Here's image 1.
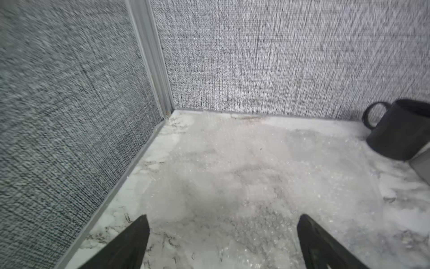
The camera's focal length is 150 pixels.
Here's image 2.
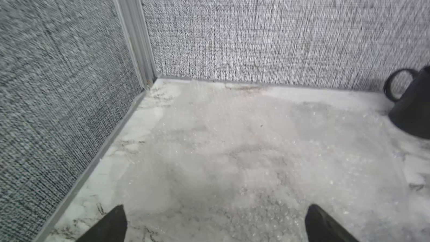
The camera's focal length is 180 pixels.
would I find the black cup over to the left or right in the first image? right
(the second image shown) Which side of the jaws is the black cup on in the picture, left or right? right
